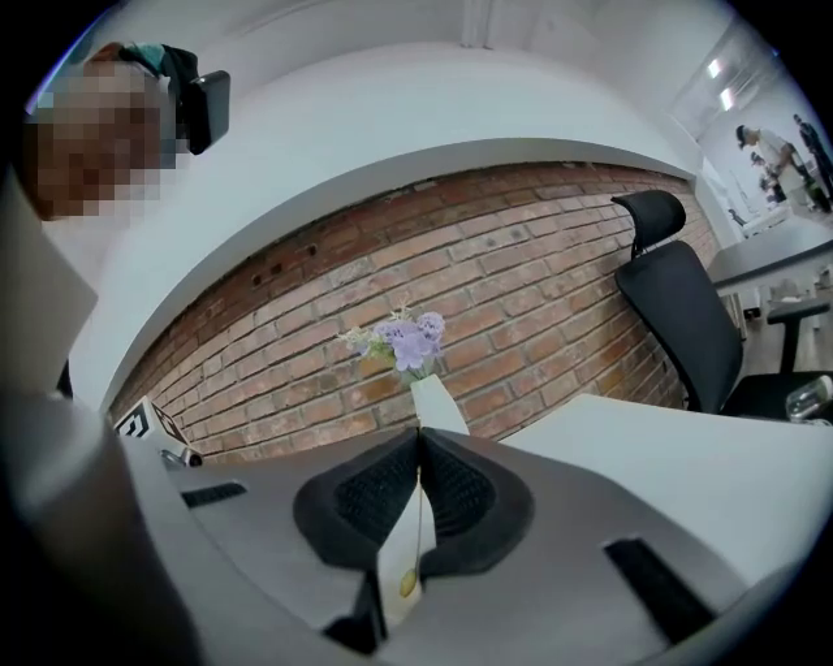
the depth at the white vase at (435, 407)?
roughly 11.7 inches
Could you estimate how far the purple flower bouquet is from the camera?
roughly 10.8 inches
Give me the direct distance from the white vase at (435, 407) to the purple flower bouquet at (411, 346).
roughly 4.2 inches
